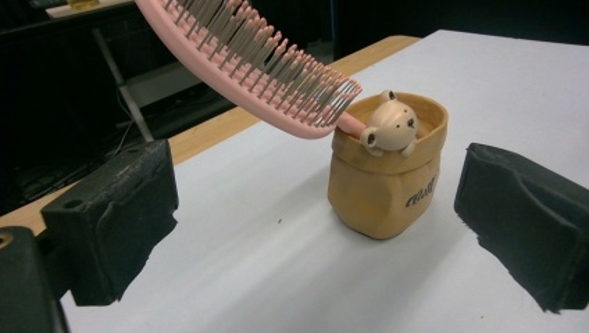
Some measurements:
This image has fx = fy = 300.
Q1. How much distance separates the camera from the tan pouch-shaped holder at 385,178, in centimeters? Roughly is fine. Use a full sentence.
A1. Looking through the camera, the tan pouch-shaped holder at 385,178 is about 18 cm away.

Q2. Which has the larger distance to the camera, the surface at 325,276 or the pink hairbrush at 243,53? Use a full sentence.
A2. Of the pair the surface at 325,276 and the pink hairbrush at 243,53, the one farther out is the surface at 325,276.

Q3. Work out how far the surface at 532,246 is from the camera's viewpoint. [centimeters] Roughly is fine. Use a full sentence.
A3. From the viewpoint of this photo, the surface at 532,246 is 7 cm away.

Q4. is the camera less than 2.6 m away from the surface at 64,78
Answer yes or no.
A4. Yes

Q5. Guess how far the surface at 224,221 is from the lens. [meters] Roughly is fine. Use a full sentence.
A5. In this image, the depth of the surface at 224,221 is roughly 0.25 m.

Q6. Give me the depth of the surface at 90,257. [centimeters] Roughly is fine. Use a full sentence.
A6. In this image, the depth of the surface at 90,257 is roughly 6 cm.

